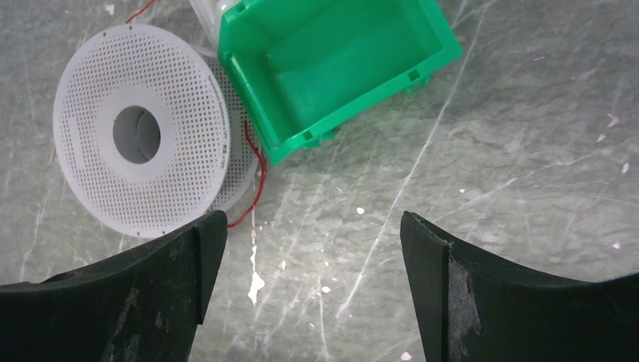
**Current distance from fingertips to the white perforated spool at x=136, y=67?**
0.254 m

